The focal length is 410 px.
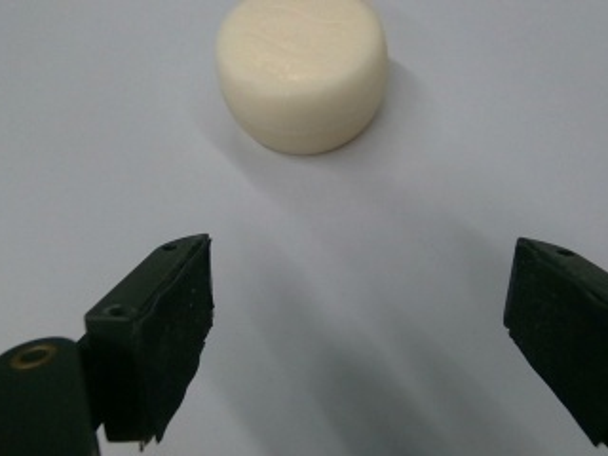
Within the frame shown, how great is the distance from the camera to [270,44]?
0.145 meters

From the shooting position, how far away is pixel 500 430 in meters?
0.115

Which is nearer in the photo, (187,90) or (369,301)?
(369,301)

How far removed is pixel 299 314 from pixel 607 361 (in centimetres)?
8.8

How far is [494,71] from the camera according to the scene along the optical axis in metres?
0.170

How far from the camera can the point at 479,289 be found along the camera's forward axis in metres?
0.132

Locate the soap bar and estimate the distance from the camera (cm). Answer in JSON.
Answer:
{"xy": [301, 73], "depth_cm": 13.9}

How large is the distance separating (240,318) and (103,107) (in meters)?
0.120

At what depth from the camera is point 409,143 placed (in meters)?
0.160

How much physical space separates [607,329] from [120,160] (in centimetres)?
17.2

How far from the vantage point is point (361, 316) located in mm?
134

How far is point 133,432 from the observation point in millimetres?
66

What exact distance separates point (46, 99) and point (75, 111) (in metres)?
0.018

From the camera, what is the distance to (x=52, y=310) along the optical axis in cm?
14.9

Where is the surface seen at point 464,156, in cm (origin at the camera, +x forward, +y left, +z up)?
(15.4, -6.1, 2.7)

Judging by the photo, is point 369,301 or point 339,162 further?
point 339,162

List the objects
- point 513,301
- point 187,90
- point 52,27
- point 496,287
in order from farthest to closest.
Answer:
point 52,27 > point 187,90 > point 496,287 > point 513,301

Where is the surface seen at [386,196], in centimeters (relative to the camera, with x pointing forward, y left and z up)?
(15.1, -3.1, 1.2)
